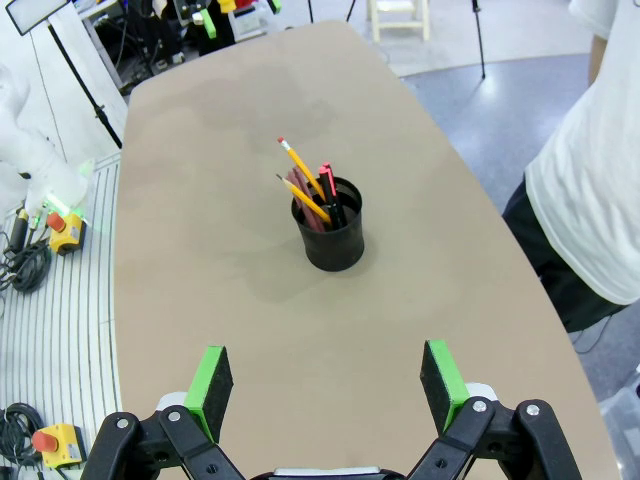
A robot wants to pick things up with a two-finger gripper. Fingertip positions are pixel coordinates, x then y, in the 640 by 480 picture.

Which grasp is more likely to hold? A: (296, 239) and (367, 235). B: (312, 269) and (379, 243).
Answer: A

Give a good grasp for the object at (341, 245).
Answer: [[293, 239], [368, 239]]

